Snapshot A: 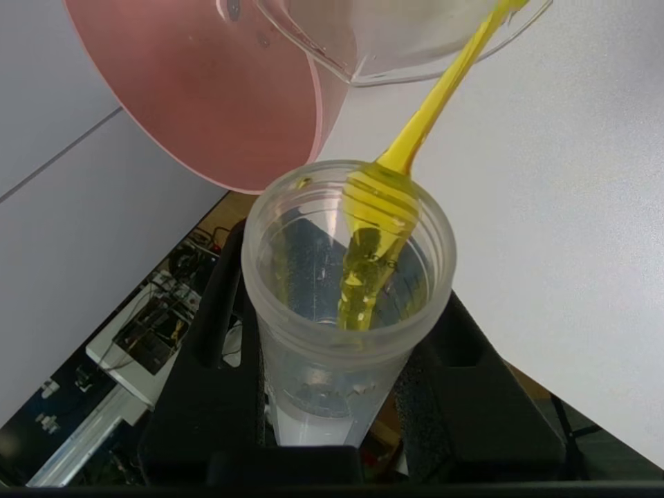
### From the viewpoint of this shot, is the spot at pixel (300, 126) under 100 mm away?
No.

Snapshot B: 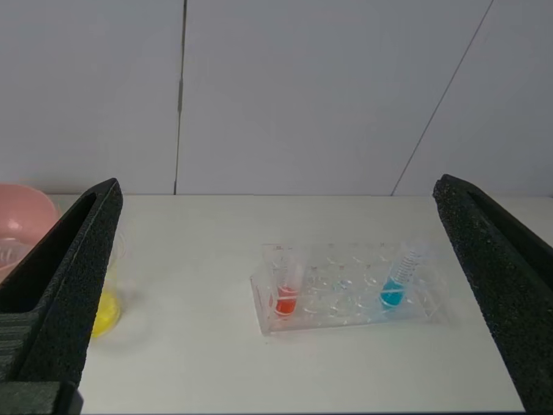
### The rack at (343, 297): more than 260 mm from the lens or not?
Yes.

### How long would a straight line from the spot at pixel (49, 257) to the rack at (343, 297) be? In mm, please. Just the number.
491

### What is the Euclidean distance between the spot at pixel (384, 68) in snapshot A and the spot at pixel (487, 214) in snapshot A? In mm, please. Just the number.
103

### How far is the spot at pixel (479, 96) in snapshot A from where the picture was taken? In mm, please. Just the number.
220

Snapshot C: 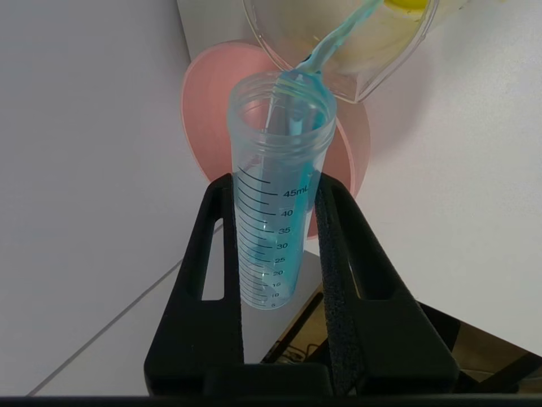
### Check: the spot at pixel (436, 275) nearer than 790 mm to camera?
Yes.

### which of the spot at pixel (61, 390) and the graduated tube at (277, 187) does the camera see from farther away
spot at pixel (61, 390)

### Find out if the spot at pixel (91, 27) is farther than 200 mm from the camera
Yes.

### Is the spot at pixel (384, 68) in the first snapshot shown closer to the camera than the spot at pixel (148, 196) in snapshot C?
Yes.

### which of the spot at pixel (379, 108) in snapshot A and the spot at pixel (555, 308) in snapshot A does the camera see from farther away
spot at pixel (555, 308) in snapshot A

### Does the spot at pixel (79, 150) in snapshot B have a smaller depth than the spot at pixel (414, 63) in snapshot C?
No.

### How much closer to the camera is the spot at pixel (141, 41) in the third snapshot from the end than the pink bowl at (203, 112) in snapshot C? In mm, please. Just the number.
54

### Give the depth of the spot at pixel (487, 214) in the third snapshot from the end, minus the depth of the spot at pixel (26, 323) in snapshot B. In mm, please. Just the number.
205

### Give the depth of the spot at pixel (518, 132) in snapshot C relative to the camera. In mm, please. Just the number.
225

